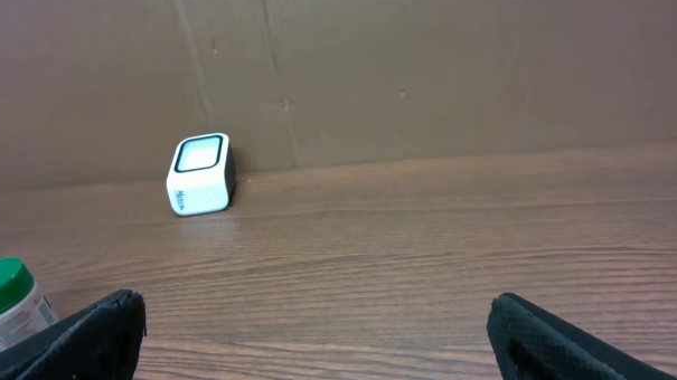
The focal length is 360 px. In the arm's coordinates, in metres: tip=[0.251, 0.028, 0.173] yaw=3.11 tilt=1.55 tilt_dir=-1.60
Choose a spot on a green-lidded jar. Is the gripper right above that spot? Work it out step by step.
Green-lidded jar: at (10, 313)
Going straight down, the gripper lands: below the picture
Error right in the picture ≈ -0.298 m
Error up in the picture ≈ 0.161 m
Picture right, in the arm's axes = (cos(yaw), sin(yaw)) = (cos(3.11), sin(3.11)) = (-1.000, 0.032)
Picture up, in the arm's axes = (-sin(yaw), cos(yaw)) = (-0.032, -1.000)
Move = error right × picture right + error up × picture up = -0.298 × (-1.000, 0.032) + 0.161 × (-0.032, -1.000) = (0.293, -0.171) m
Goal = tip + move = (0.251, 0.028) + (0.293, -0.171) = (0.544, -0.143) m
Length of the move = √(0.293² + (-0.171)²) = 0.339 m
Lined up (within 0.02 m)? 0.339 ≥ 0.02, so no
